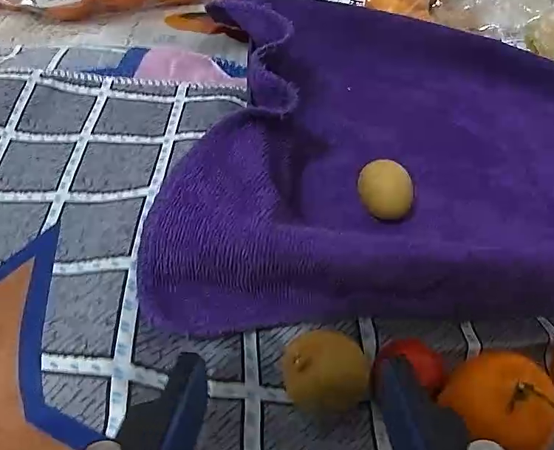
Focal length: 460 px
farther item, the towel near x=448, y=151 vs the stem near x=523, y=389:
towel
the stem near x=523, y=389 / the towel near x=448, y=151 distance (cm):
15.6
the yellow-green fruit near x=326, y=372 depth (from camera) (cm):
12.6
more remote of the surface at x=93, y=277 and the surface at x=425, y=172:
surface at x=425, y=172
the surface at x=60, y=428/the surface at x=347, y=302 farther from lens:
surface at x=347, y=302
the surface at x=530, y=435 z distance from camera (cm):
10.6
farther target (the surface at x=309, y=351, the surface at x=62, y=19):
surface at x=62, y=19
